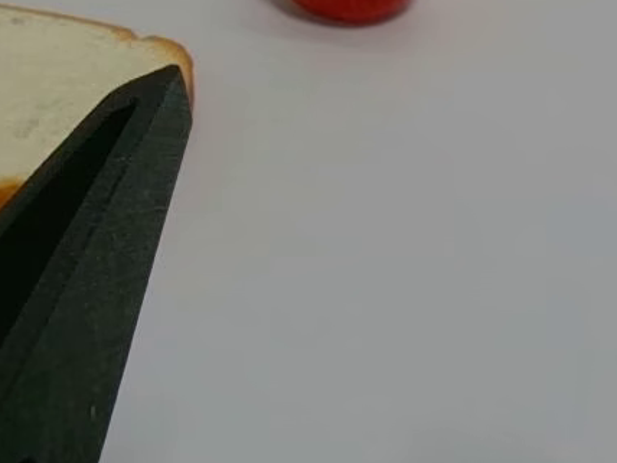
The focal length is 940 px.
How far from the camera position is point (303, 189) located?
0.343m

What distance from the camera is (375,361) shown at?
0.289 m

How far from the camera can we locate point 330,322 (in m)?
0.300

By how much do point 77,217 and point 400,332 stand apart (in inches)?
8.30

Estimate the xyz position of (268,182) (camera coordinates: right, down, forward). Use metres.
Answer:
(-0.013, -0.018, 0.347)

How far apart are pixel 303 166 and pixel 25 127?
0.314 feet

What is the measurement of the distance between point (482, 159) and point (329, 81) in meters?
0.077

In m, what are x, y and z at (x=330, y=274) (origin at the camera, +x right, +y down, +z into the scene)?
(0.008, 0.014, 0.314)

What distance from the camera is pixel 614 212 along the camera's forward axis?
33.9cm

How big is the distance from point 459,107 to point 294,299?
0.125 m

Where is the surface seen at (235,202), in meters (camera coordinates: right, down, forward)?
(-0.024, -0.011, 0.339)

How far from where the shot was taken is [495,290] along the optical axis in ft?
1.015

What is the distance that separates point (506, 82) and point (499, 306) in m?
0.130

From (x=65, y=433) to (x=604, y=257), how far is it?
26.4 centimetres

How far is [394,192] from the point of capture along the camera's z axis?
0.344m

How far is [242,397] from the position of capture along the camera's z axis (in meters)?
0.280

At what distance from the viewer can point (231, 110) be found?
14.84 inches

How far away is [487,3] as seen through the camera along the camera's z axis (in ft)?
1.469
